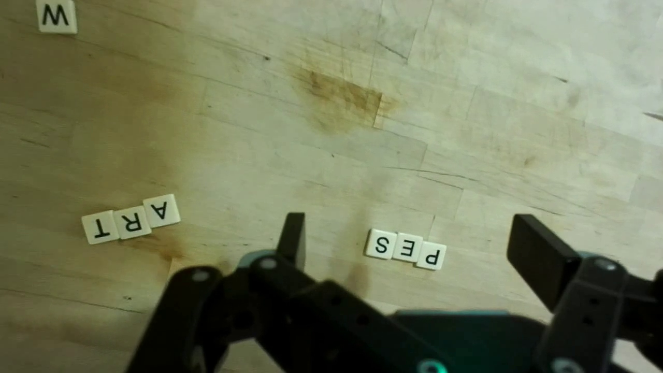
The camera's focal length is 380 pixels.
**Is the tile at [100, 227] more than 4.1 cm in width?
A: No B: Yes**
A

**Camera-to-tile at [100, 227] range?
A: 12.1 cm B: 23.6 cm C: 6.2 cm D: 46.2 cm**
B

